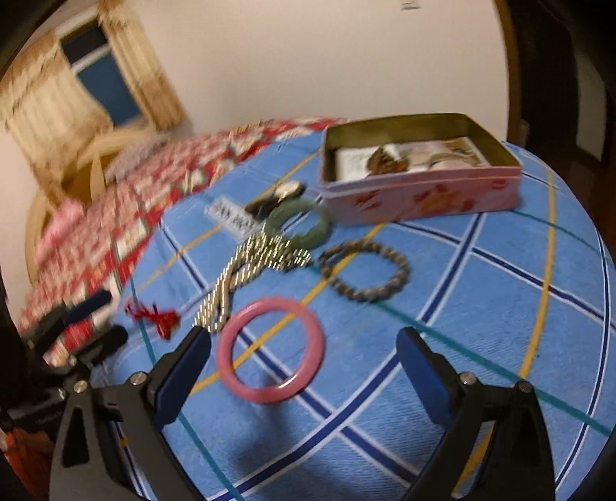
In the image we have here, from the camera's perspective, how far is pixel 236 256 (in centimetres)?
22.4

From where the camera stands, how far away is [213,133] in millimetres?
903

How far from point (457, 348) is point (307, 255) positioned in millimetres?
137

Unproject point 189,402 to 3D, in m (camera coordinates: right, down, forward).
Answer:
(-0.082, 0.103, 0.138)

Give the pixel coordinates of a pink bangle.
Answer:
(270, 348)

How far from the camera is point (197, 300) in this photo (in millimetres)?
208

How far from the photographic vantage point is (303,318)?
0.538 ft

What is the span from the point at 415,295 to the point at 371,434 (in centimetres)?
9.6

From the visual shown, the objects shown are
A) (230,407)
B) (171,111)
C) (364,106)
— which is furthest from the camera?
(171,111)

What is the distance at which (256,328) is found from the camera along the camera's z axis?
0.172 metres

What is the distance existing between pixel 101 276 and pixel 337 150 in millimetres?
471

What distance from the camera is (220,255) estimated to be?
0.794 ft

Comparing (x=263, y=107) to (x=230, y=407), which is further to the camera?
(x=263, y=107)

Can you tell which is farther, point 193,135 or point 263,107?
point 193,135

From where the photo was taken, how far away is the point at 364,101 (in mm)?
1155

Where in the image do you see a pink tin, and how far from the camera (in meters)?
(420, 189), 0.172 meters

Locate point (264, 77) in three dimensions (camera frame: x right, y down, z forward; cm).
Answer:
(-28.1, -142.8, 139.1)

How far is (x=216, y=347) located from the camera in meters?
0.166

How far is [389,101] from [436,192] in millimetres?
1306
